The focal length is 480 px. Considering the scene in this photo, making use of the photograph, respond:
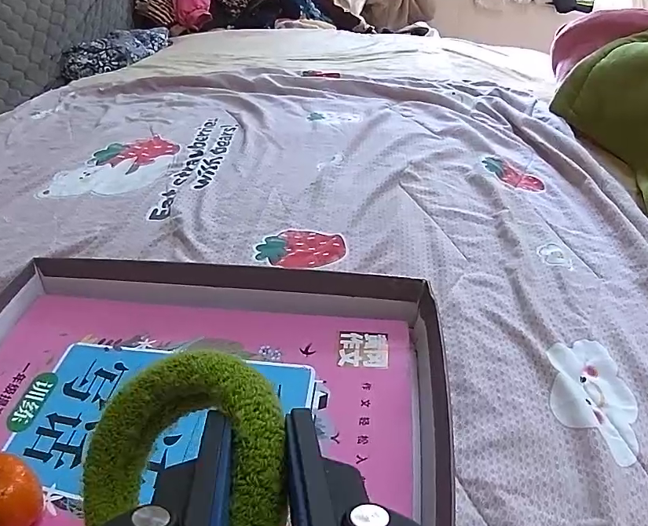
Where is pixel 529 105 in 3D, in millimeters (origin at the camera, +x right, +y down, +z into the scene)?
(330, -252, 691)

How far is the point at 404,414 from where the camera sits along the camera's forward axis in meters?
0.254

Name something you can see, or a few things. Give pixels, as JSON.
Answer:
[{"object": "green fuzzy ring", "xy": [181, 427]}]

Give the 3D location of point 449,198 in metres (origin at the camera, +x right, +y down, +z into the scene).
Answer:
(0.127, -0.065, 0.471)

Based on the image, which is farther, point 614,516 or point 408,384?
point 408,384

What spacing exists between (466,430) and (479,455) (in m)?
0.018

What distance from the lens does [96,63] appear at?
111.8 cm

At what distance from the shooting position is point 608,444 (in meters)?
0.231

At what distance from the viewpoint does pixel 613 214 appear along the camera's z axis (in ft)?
1.394

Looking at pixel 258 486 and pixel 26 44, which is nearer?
pixel 258 486

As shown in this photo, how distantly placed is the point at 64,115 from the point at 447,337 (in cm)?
72.6

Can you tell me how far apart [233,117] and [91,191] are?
25.3 cm

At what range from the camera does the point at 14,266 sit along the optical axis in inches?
14.67

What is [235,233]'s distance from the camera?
1.381 feet

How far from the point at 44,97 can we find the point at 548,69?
124.0 centimetres

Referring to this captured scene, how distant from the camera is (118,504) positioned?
4.81 inches

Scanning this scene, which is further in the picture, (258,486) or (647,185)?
(647,185)

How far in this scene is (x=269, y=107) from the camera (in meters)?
0.690
